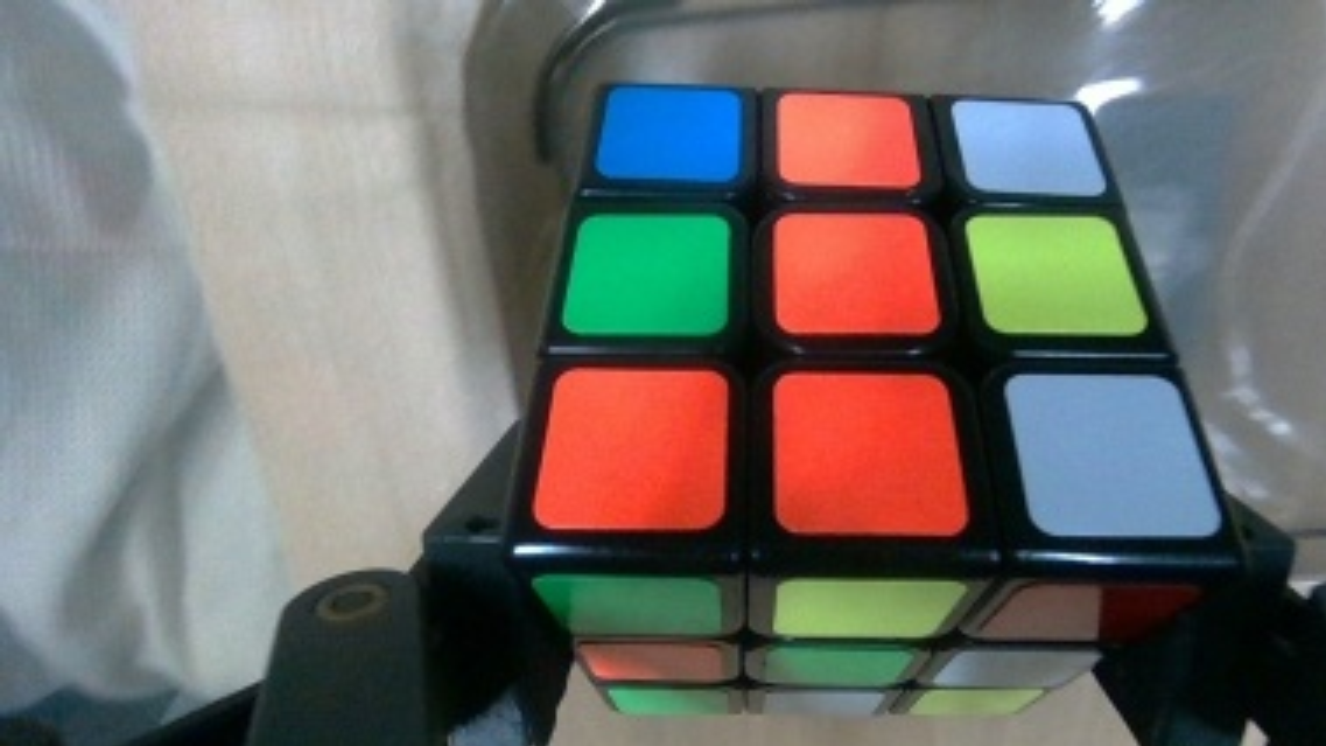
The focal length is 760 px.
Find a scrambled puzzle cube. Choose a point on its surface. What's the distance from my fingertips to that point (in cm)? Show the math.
Where the fingertips would meet: at (800, 464), depth ≈ 11.2 cm
Scrambled puzzle cube: at (865, 330), depth ≈ 7.2 cm
Forward = object depth - fingertip depth = 7.2 - 11.2 = -4.0 cm
Right of the fingertips ≈ 0.3 cm
Down from the fingertips ≈ -1.5 cm
Distance = sqrt(forward^2 + right^2 + down^2) = sqrt((-4.0)^2 + 0.3^2 + (-1.5)^2) = 4.3 cm
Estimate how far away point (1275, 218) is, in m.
0.13
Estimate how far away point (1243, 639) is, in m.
0.07
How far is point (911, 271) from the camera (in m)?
0.08
